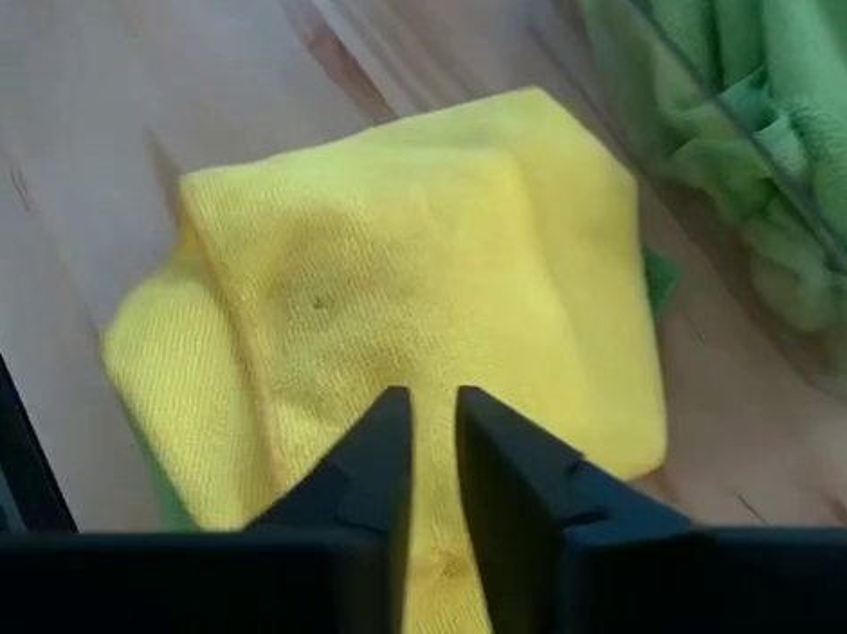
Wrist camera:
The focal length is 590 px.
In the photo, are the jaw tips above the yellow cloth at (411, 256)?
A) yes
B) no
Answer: B) no
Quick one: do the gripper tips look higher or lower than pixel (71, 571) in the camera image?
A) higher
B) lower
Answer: A) higher
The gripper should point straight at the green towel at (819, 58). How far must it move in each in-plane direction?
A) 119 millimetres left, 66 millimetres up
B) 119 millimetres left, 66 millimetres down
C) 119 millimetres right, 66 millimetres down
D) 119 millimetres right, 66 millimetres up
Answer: D) 119 millimetres right, 66 millimetres up
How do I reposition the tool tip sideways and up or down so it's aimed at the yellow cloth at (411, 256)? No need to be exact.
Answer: 2 millimetres left, 7 millimetres up.
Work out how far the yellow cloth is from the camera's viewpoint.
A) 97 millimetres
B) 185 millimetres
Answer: B) 185 millimetres
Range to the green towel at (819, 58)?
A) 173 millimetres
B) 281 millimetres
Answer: A) 173 millimetres
